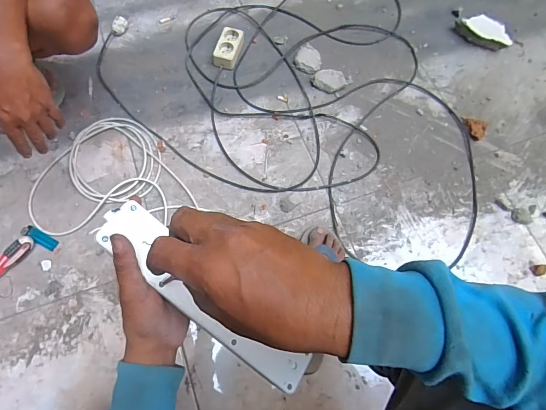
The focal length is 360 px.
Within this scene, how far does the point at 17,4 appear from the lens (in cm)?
50.5

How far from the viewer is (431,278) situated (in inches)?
9.33

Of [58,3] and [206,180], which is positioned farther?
[206,180]

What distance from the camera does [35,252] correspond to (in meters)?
0.721

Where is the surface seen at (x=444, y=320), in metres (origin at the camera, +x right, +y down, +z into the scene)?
(0.095, 0.064, 0.218)

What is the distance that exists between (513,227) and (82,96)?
3.507 ft

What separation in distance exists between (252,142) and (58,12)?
467 millimetres

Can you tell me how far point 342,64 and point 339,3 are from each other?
230 mm

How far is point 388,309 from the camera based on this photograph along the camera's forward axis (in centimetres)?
21.9

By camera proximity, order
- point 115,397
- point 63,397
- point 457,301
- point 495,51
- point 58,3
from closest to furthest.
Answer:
1. point 457,301
2. point 115,397
3. point 58,3
4. point 63,397
5. point 495,51

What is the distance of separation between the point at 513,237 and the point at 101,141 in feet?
3.173

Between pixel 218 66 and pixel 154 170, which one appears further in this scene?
pixel 218 66

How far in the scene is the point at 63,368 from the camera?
2.217 ft

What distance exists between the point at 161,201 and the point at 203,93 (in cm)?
29.9

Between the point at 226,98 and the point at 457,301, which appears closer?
the point at 457,301

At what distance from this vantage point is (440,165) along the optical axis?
35.67 inches

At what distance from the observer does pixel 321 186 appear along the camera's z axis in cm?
84.5

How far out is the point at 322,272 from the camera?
0.764 ft

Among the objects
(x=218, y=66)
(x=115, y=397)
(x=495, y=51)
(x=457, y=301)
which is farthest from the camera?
(x=495, y=51)

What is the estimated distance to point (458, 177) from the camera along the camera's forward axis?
2.939ft

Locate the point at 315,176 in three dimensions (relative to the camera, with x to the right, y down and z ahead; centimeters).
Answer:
(9.7, -7.0, 85.1)

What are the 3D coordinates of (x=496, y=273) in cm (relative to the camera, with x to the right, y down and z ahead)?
(47.6, 14.2, 82.8)

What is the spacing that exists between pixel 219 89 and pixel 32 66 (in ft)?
1.483
